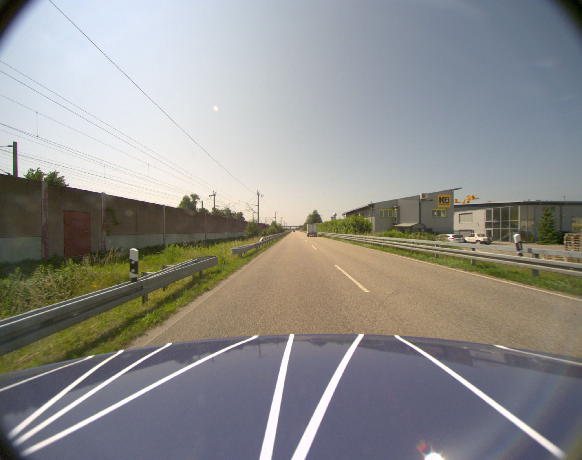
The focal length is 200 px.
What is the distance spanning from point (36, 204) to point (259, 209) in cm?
5022

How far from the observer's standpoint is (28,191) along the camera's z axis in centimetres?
776

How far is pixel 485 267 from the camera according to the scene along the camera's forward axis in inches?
312

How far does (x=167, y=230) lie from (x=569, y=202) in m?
56.6

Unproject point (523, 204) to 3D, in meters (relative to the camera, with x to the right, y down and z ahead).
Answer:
(36.30, -4.41, 32.02)

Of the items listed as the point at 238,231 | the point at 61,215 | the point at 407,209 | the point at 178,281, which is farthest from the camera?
the point at 238,231

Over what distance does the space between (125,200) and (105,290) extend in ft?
27.1

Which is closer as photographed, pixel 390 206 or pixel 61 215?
pixel 61 215

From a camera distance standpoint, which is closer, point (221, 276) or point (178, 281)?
point (178, 281)

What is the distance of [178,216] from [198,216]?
12.2 feet

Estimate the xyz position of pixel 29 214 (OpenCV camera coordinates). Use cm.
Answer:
(-1000, -68, 779)

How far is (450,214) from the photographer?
3199 centimetres

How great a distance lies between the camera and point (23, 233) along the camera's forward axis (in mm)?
7601

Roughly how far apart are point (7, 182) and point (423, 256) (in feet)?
60.2

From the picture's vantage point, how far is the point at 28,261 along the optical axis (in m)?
7.74

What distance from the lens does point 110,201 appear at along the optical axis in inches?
439

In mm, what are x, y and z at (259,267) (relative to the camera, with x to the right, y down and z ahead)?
(-1516, 1623, 9555)

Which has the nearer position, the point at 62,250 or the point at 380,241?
the point at 62,250

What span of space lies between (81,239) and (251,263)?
8017 mm

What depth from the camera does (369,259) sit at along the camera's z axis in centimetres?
1079

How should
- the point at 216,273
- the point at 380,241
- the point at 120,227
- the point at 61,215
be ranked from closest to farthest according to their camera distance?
the point at 216,273
the point at 61,215
the point at 120,227
the point at 380,241

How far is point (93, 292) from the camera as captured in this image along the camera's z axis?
538 cm

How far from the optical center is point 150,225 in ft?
46.7
